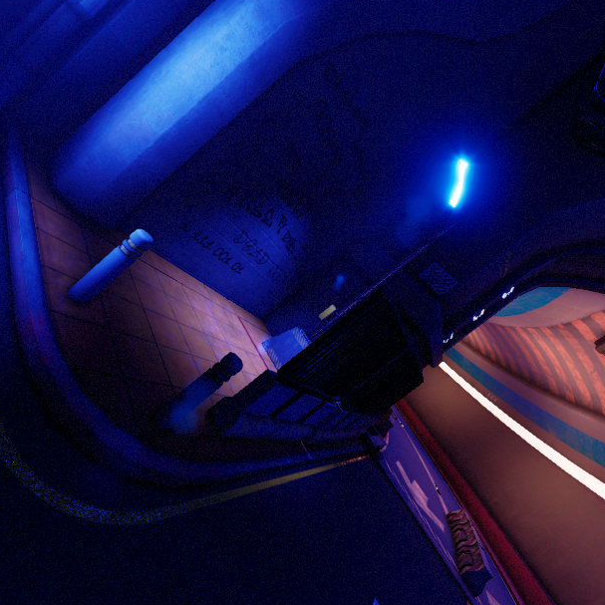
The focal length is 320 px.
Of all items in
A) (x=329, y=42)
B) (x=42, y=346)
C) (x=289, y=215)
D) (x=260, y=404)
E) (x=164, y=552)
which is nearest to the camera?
(x=164, y=552)

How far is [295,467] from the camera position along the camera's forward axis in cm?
566

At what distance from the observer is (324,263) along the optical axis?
9.89m

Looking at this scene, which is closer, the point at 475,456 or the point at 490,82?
the point at 490,82

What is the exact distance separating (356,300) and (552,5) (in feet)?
25.0

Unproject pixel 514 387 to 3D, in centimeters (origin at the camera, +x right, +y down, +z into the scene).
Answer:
(2058, 823, 3042)

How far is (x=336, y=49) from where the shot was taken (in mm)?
5582

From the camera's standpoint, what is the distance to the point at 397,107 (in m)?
7.11

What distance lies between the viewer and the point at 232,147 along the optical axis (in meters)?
5.85

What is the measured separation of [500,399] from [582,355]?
15182mm

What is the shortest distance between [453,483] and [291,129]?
32.8 meters

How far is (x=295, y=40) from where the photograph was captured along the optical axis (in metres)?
4.86

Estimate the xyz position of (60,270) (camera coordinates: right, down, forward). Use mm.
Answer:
(-2784, -363, 3720)

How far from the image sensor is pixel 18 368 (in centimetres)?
271

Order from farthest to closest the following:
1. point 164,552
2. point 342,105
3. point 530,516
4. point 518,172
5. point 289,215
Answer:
point 530,516, point 518,172, point 289,215, point 342,105, point 164,552

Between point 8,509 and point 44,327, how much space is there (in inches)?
60.4

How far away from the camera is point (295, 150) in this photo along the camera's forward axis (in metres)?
6.55

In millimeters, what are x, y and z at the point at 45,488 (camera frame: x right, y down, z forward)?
(-1821, 1323, 2259)

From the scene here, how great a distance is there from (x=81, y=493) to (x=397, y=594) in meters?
5.94

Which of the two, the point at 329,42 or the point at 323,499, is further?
the point at 323,499

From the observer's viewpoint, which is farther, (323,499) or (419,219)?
(419,219)

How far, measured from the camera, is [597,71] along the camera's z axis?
9497mm

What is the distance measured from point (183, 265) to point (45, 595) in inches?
235
